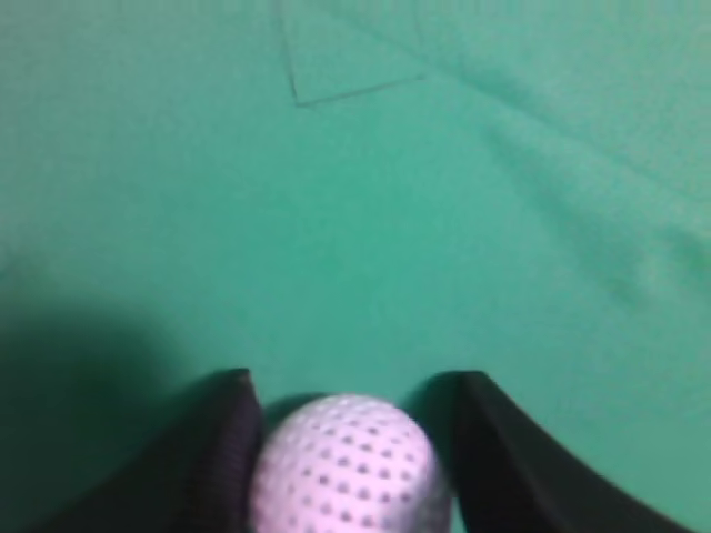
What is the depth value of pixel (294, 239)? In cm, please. Roughly 14 centimeters
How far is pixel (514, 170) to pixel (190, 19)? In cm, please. Roughly 9 centimeters
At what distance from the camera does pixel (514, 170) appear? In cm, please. Roughly 14 centimeters
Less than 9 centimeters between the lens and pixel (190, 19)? No
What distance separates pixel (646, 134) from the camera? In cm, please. Roughly 13 centimeters
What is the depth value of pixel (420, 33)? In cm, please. Roughly 14 centimeters
